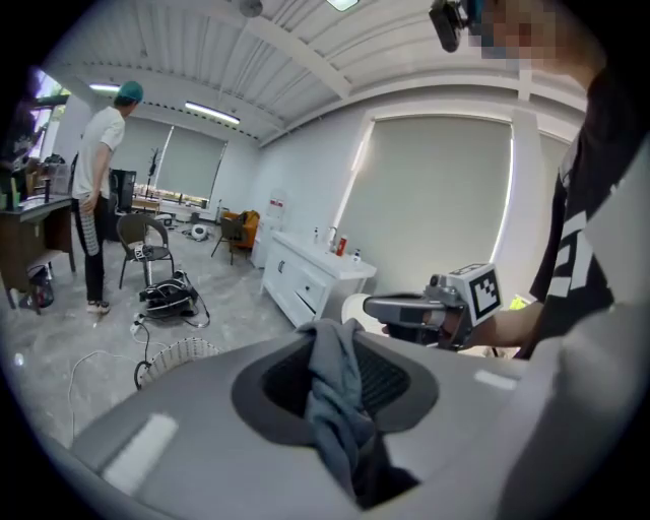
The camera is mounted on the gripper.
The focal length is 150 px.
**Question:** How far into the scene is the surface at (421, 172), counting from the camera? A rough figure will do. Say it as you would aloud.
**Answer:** Four feet

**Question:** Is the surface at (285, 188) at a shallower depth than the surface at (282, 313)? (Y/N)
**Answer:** N

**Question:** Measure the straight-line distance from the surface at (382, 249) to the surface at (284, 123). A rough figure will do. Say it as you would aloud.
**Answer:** Eleven feet

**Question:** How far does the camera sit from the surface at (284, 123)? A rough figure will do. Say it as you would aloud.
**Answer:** Eight feet

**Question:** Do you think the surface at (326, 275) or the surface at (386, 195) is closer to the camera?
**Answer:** The surface at (326, 275)

